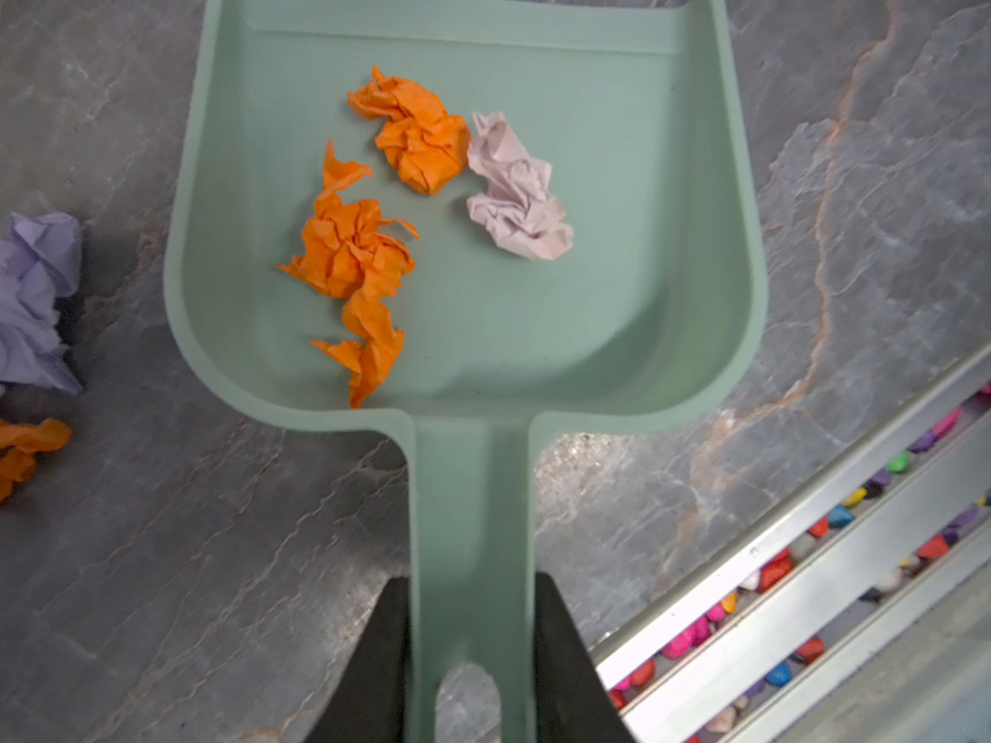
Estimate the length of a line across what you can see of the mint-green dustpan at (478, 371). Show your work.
Real size ≈ 12.0 cm
Edge pixels: (194, 371), (745, 371)
Size in the image = 745 - 194 = 551 px
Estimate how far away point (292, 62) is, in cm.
12.8
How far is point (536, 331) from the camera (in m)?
0.127
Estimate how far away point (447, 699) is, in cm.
13.5
